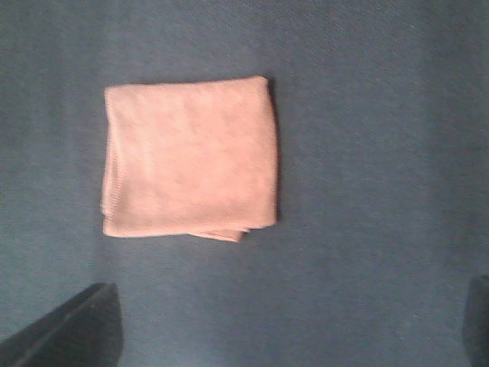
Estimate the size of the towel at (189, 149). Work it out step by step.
Physical size ≈ 15.1 cm
Endpoints: (189, 83), (189, 234)
Apparent size = 234 − 83 = 151 px
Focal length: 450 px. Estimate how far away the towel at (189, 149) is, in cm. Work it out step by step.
Depth = focal length × physical size / apparent size = 450 × 15.1 / 151 = 45.0 cm
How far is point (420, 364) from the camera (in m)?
0.392
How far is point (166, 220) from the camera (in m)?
0.448
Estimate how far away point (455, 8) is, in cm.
39.6
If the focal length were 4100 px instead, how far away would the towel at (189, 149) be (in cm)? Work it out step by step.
Depth = focal length × physical size / apparent size = 4100 × 15.1 / 151 = 410.0 cm
